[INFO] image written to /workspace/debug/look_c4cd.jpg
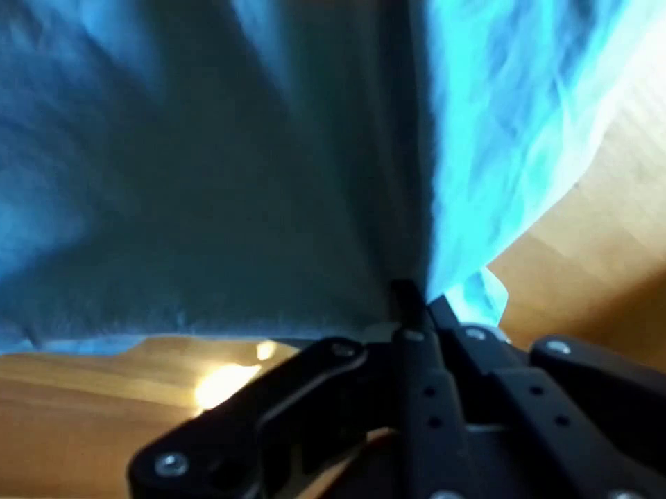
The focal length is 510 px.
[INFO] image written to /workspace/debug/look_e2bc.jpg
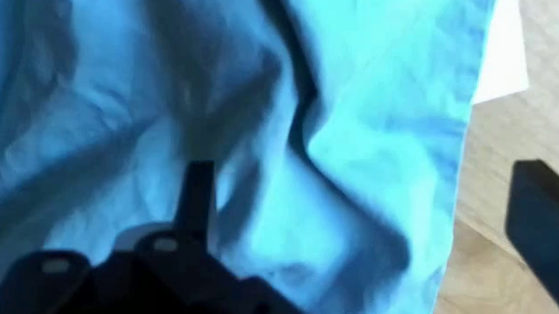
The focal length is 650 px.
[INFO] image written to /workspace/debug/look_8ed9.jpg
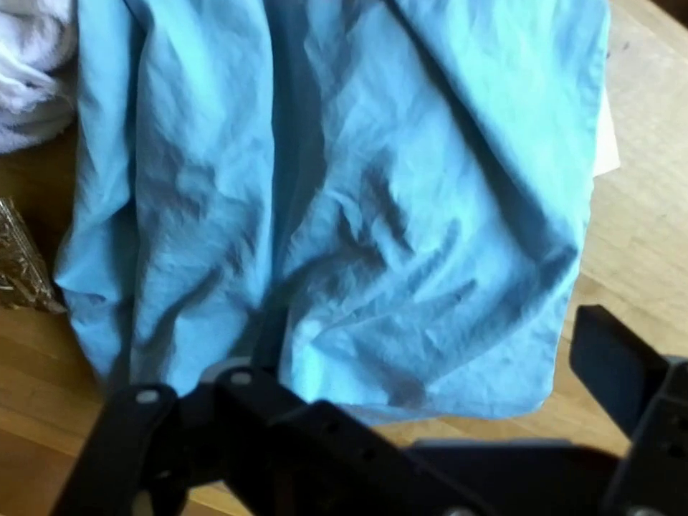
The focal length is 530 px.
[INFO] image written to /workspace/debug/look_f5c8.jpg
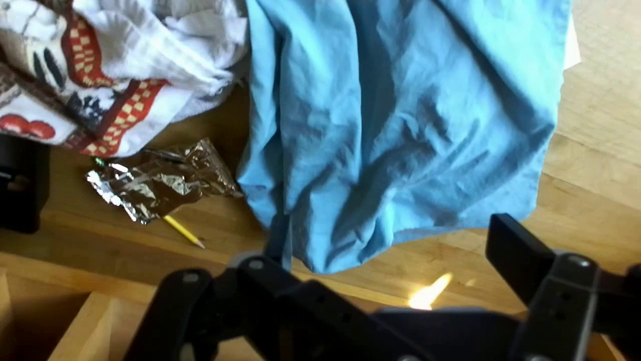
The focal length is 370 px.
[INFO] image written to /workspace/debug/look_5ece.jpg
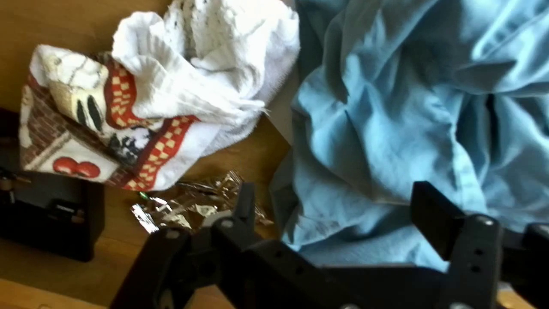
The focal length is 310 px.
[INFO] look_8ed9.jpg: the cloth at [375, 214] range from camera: 11.1 inches
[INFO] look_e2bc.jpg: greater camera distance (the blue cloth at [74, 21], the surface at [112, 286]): the blue cloth at [74, 21]
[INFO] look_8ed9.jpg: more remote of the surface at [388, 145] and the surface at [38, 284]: the surface at [38, 284]
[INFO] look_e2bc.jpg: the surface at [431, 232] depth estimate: 10.7 inches
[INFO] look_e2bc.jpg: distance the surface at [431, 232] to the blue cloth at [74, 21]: 6.4 inches
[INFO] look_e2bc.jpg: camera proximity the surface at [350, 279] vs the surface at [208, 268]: the surface at [208, 268]
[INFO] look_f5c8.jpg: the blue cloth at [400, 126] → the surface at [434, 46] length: 3.0 inches
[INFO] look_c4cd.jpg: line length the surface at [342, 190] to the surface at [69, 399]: 13.7 inches
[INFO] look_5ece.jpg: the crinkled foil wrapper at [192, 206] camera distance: 14.6 inches
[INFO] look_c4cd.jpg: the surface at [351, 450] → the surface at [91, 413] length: 14.7 inches
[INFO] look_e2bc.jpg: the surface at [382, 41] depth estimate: 8.3 inches
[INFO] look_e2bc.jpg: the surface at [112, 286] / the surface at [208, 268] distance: 0.7 inches
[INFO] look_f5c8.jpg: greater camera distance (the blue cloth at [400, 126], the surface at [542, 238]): the surface at [542, 238]
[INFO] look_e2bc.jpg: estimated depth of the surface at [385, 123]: 9.6 inches
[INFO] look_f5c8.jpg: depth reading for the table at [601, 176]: 17.1 inches
